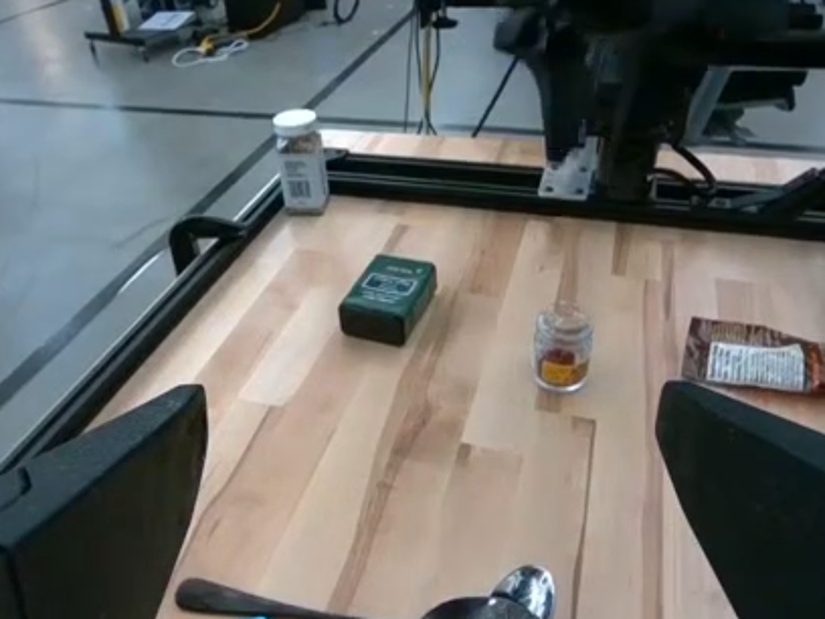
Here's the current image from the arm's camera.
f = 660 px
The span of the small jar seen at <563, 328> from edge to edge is 4 cm.
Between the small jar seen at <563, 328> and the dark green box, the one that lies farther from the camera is the dark green box.
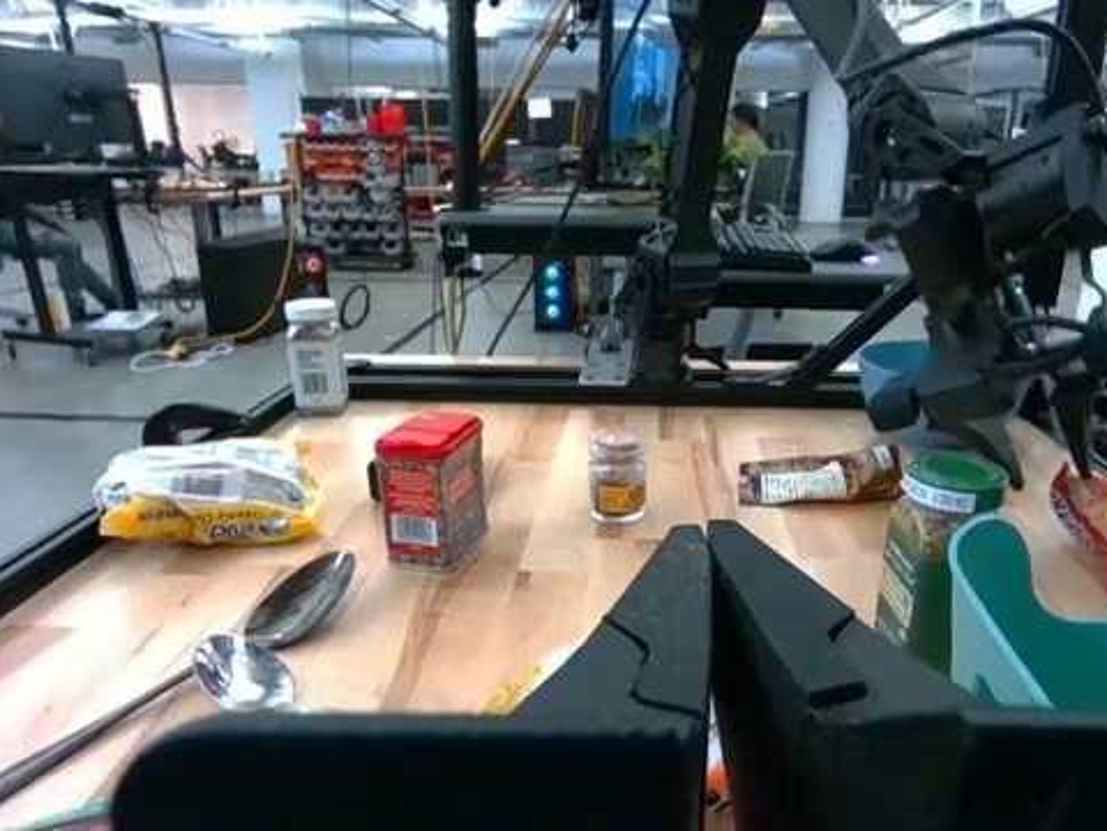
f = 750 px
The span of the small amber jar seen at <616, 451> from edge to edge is 4 cm.
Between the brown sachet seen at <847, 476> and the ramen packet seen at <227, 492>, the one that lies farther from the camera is the brown sachet.
